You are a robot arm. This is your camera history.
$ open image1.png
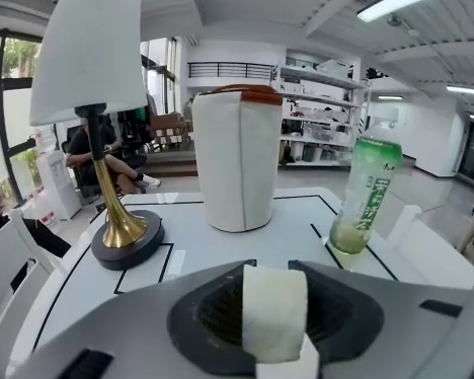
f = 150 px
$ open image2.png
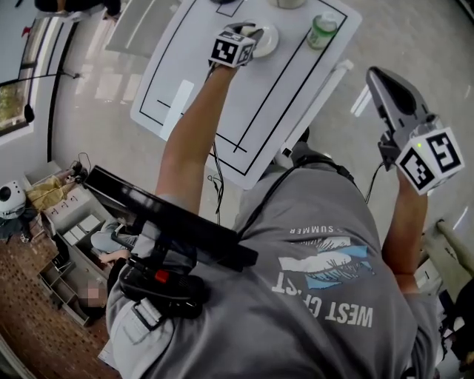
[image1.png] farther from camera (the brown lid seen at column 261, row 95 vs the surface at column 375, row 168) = the brown lid seen at column 261, row 95
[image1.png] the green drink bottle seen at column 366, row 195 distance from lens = 0.15 metres
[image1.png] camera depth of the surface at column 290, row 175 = 2.67 metres
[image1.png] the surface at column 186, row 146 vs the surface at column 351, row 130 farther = the surface at column 186, row 146
